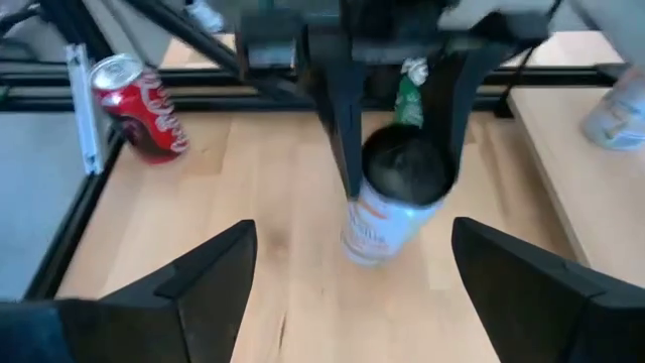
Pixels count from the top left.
Input: Camera distance of the wooden tabletop at [302, 293]? I need it in cm. Tell me briefly.
Output: Somewhere near 32.4 cm.
Input: distance camera pixel [166, 48]
I need it in cm. Tell me briefly.
Output: Looks like 52.4 cm.
Input: How far away does pixel [221, 123] sit from the point where this was shot? I need it in cm. Answer in a sentence.
Output: I'd estimate 45.7 cm.
Input: is pixel [310, 22] further away than 10 cm from cam
Output: yes
